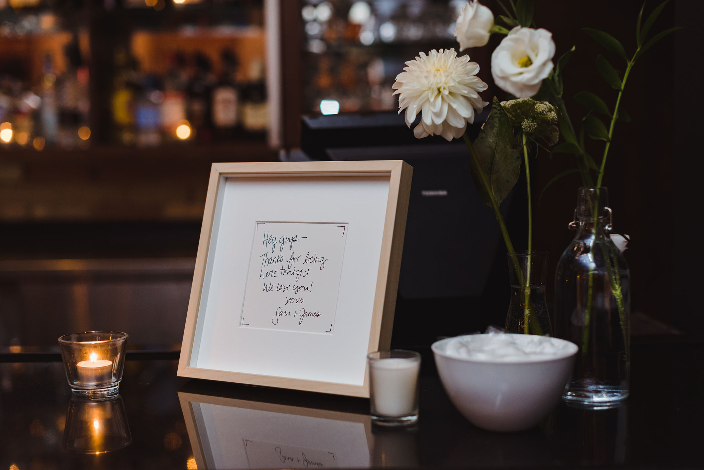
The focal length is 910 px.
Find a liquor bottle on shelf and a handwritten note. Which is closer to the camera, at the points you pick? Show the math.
Liquor bottle on shelf: at (72, 100), depth ≈ 264.3 cm
Handwritten note: at (294, 276), depth ≈ 103.4 cm
Compare the depths: 103.4 < 264.3
Closer: handwritten note
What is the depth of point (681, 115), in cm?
158.1
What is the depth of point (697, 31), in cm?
155.7
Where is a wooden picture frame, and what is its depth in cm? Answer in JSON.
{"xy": [382, 285], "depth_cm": 96.2}
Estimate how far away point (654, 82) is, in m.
1.776
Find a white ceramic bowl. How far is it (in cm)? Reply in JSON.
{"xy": [505, 385], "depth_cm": 84.8}
